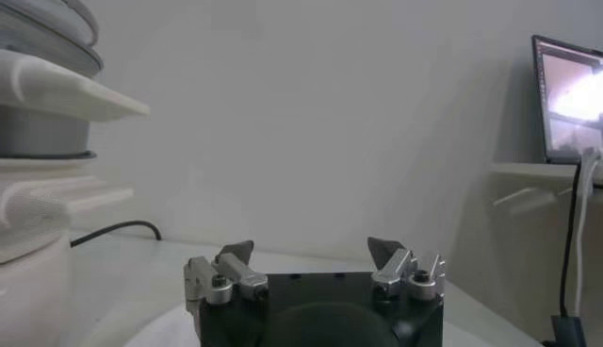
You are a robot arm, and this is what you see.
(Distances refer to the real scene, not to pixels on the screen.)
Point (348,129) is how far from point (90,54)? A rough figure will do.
43 cm.
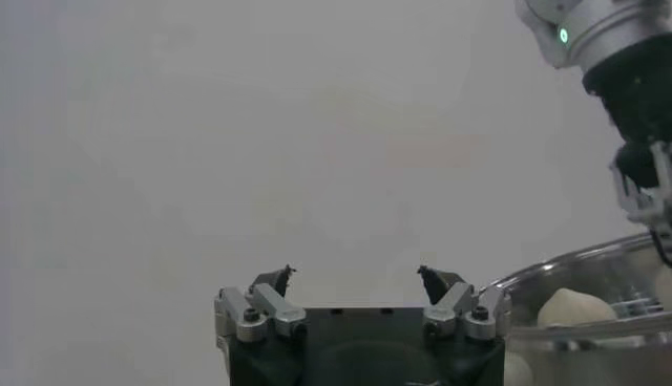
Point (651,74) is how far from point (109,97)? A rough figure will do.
70 cm.
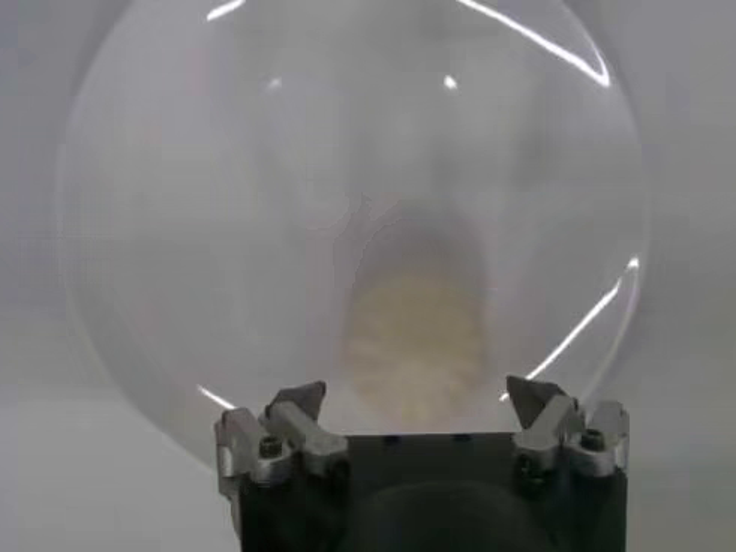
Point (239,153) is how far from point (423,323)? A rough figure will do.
14 cm.
